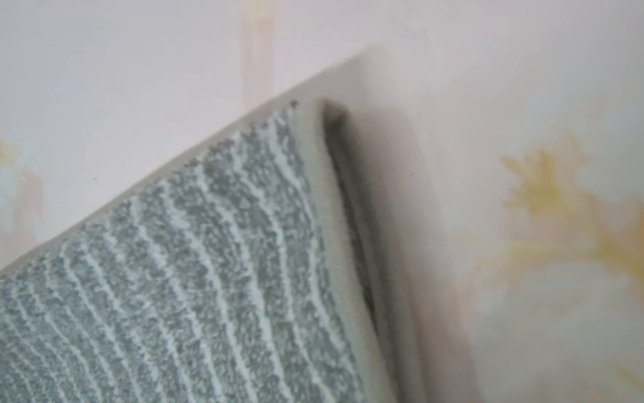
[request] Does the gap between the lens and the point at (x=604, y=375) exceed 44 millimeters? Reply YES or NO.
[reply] YES.
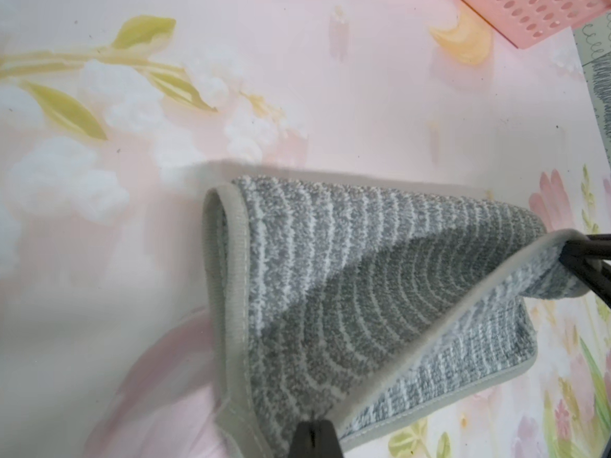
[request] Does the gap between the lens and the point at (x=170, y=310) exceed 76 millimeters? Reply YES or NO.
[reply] YES.
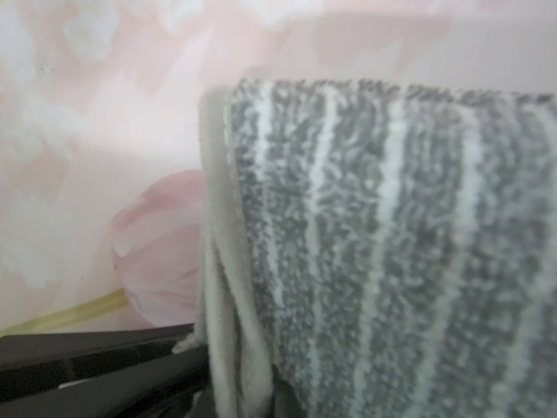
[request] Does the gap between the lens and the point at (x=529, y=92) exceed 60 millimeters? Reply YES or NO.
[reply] YES.
